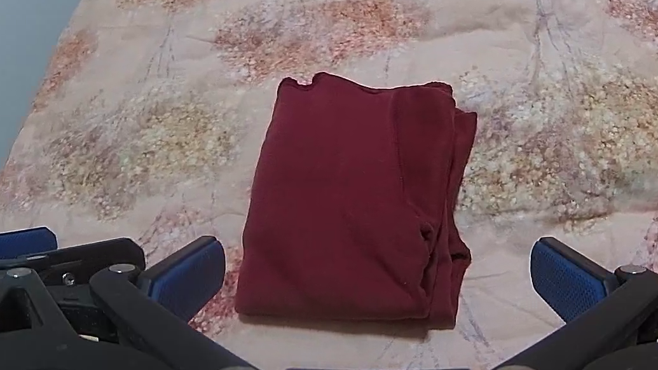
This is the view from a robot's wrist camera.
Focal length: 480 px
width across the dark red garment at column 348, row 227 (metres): 0.204
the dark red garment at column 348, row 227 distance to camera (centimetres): 43.9
